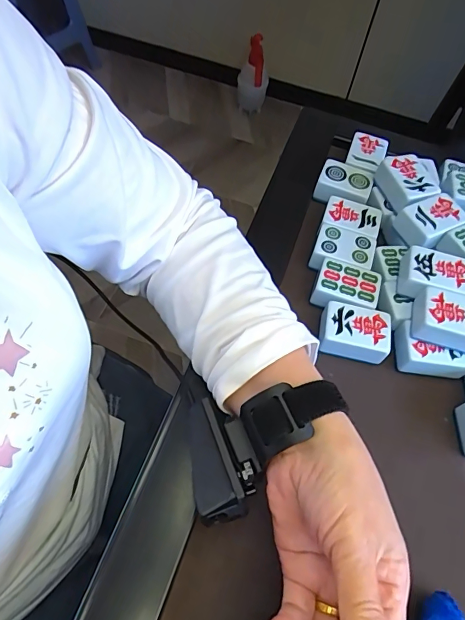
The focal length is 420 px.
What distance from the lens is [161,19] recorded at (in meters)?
1.334

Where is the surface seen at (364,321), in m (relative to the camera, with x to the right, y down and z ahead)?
(0.106, 0.009, 0.342)

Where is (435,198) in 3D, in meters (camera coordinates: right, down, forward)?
(0.184, -0.101, 0.383)

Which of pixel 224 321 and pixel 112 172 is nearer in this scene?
pixel 112 172

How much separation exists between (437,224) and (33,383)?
337mm

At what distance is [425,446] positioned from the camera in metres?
0.323

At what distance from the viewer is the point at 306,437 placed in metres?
0.231

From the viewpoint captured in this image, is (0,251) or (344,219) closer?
(0,251)

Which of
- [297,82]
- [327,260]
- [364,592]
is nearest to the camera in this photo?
[364,592]

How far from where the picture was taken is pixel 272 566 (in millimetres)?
272

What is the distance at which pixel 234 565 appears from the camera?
0.897ft

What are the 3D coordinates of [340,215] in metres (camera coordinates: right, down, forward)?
(0.101, -0.088, 0.394)

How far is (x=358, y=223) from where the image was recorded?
15.51 inches

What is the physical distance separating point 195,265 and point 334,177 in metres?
0.205

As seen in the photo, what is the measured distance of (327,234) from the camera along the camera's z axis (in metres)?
0.384

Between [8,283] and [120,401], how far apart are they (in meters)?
0.348

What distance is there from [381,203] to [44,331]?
329mm

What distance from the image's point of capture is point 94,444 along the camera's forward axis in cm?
41.8

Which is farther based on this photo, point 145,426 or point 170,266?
point 145,426

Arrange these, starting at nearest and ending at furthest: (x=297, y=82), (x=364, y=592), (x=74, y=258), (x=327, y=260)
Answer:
(x=364, y=592) < (x=74, y=258) < (x=327, y=260) < (x=297, y=82)

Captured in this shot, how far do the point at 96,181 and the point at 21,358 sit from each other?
10.4cm

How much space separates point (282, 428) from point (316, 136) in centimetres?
36.4

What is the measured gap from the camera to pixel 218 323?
0.921ft
